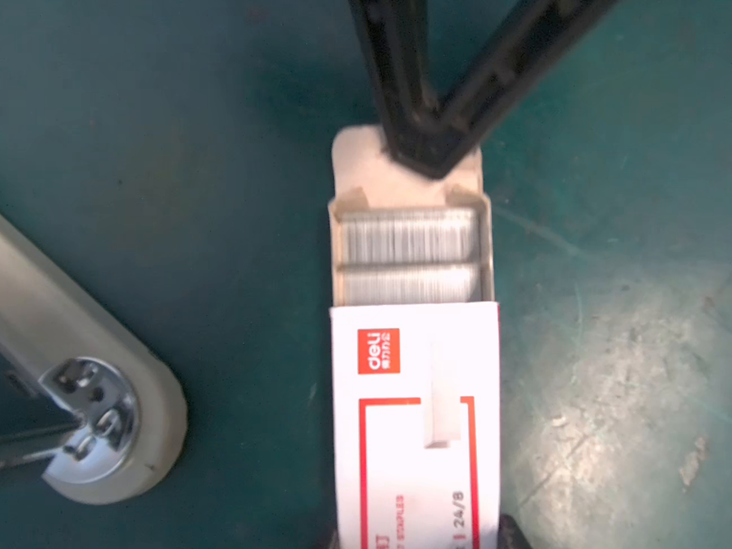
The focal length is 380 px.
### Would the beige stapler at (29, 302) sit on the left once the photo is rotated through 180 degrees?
no

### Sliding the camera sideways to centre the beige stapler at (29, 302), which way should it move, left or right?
left

